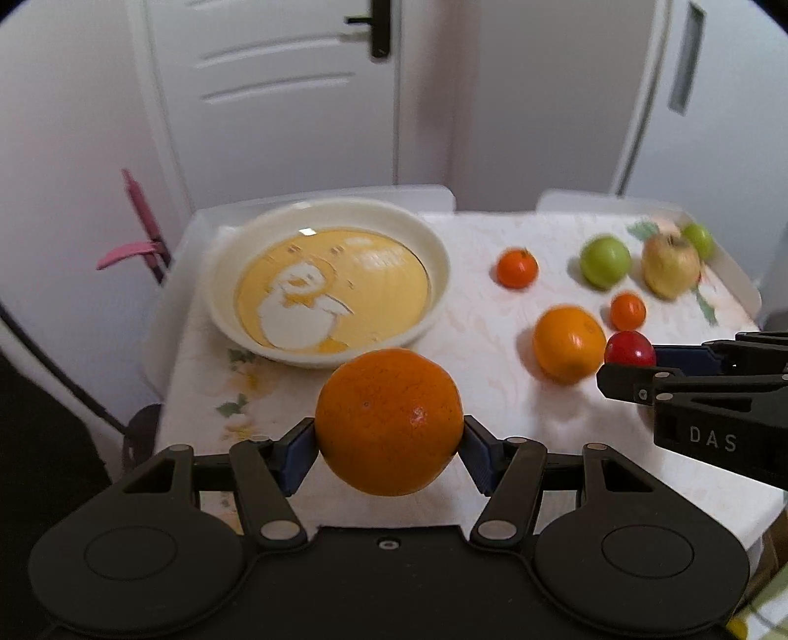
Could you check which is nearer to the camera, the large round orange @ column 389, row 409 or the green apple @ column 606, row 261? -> large round orange
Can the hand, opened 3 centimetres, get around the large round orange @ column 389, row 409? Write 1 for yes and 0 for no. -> 0
